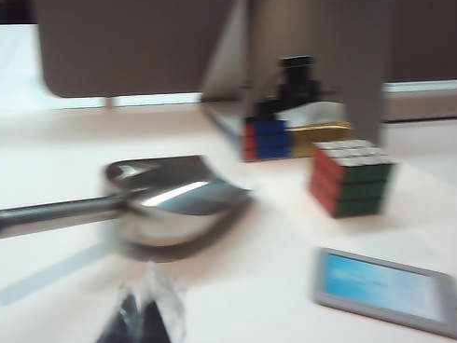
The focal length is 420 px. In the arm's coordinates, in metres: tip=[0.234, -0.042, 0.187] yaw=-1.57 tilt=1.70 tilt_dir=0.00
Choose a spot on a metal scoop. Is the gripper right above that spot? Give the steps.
Metal scoop: at (173, 192)
Going straight down, the gripper lands: below the picture
Offset right in the picture ~ -0.003 m
Offset up in the picture ~ 0.313 m
Picture right, in the arm's axes = (cos(yaw), sin(yaw)) = (cos(-1.57), sin(-1.57)) = (0.001, -1.000)
Picture up, in the arm's axes = (-sin(yaw), cos(yaw)) = (1.000, 0.001)
Move = offset right * picture right + offset up * picture up = -0.003 * (0.001, -1.000) + 0.313 * (1.000, 0.001) = (0.313, 0.003) m
New position = tip + move = (0.234, -0.042) + (0.313, 0.003) = (0.547, -0.039) m
Length of the move = sqrt(0.313**2 + 0.003**2) = 0.313 m
Lined up (within 0.02 m)? 0.313 >= 0.02, so no
